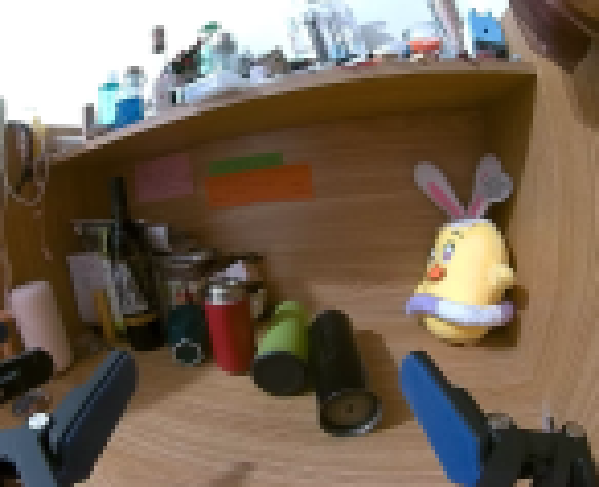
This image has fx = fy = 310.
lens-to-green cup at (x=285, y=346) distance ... 34.9cm
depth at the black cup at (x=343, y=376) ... 28.2cm
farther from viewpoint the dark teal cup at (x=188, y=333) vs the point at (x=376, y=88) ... The dark teal cup at (x=188, y=333)
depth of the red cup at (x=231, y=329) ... 39.3cm
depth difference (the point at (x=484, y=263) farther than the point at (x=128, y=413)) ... 5.5cm
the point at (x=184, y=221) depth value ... 63.0cm
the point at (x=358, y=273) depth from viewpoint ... 57.0cm
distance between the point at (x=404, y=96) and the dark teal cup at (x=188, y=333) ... 45.4cm
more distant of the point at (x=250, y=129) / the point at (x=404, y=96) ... The point at (x=250, y=129)
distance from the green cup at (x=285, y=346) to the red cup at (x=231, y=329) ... 8.5cm
